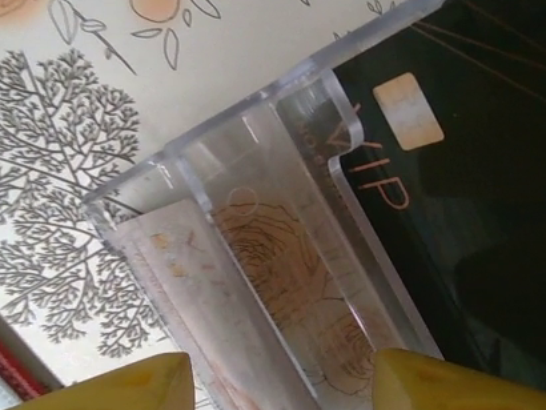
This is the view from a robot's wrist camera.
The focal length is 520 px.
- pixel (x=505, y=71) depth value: 64 millimeters
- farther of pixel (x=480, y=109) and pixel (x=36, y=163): pixel (x=36, y=163)
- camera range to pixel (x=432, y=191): 80 millimeters
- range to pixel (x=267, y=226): 140 millimeters
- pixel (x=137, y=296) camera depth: 146 millimeters
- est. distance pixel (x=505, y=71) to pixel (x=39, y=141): 117 millimeters
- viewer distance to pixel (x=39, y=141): 137 millimeters
